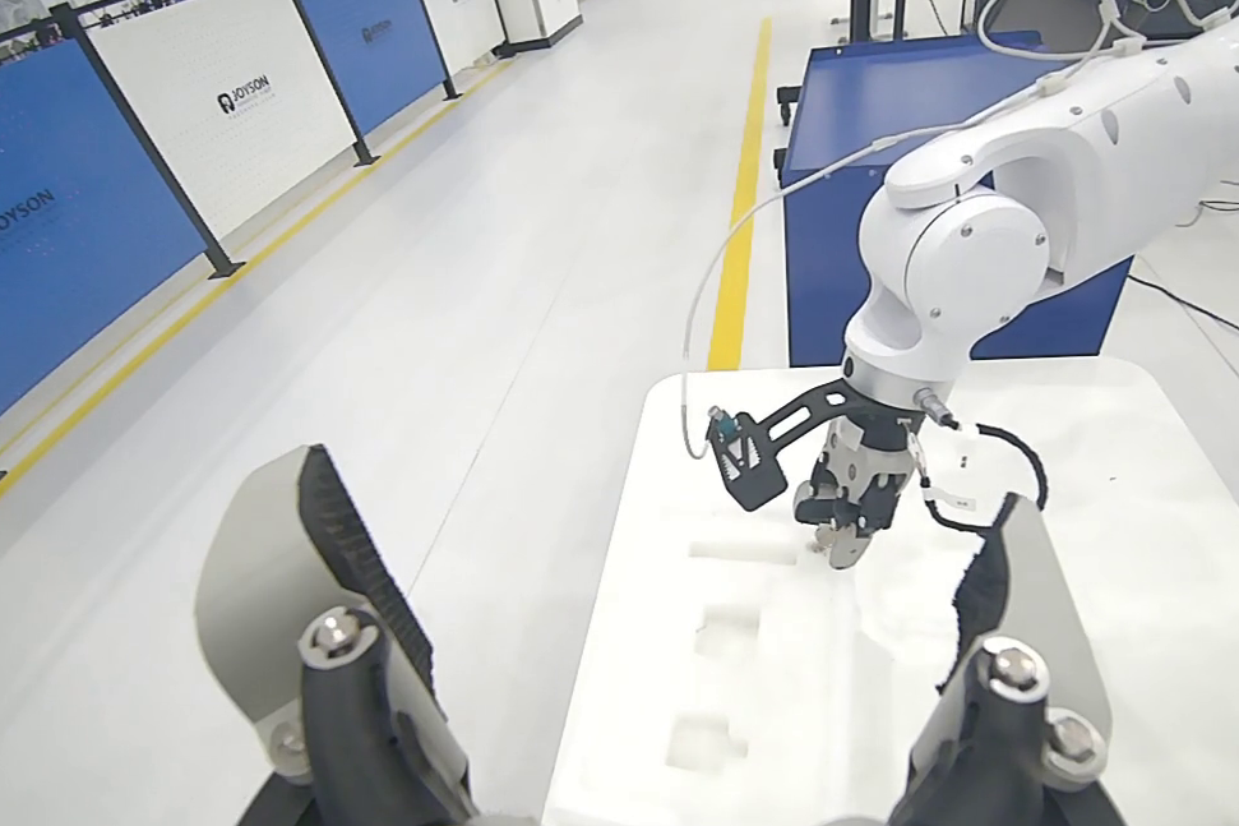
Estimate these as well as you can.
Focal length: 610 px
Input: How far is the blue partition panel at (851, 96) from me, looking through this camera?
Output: About 0.891 m
